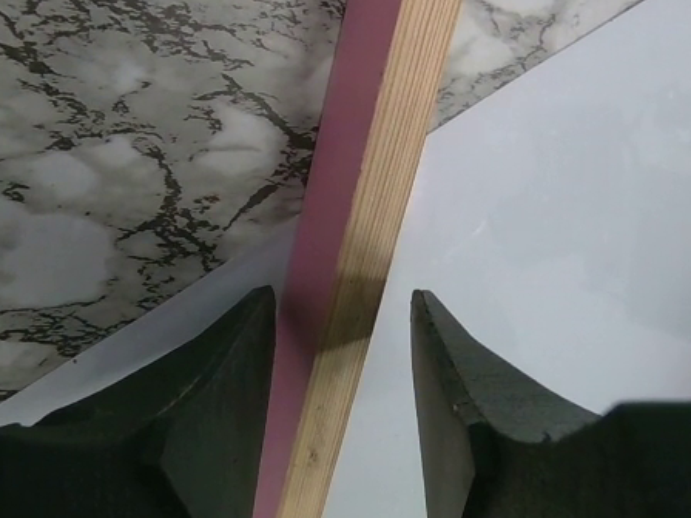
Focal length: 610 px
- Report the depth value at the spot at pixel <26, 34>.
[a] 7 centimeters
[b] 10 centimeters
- b
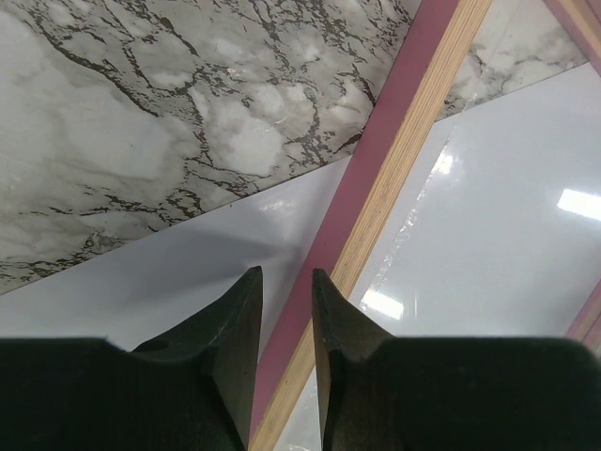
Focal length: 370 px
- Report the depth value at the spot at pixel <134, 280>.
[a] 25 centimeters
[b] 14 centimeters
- b
